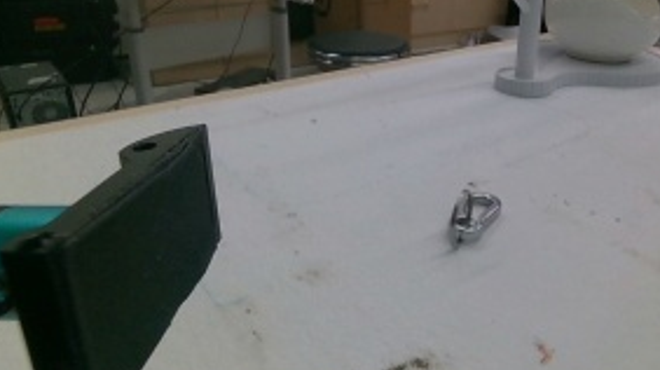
Should the operator aim the camera further right or left to push the metal clip out of the frame sooner?
left
If the image were rotated by four quarter turns, would the metal clip sit on the left or right?
right
